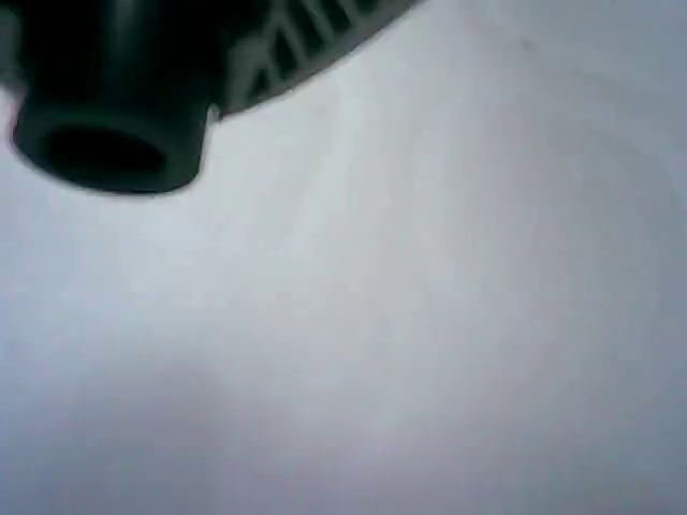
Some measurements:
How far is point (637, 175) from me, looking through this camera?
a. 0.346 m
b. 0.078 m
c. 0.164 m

c. 0.164 m

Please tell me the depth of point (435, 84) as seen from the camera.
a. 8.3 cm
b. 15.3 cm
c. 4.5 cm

b. 15.3 cm

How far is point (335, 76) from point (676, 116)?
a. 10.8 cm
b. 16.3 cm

a. 10.8 cm

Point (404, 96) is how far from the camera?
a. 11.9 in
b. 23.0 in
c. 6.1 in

c. 6.1 in

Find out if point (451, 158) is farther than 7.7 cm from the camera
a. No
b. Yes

b. Yes

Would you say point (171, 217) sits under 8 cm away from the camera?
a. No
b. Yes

a. No

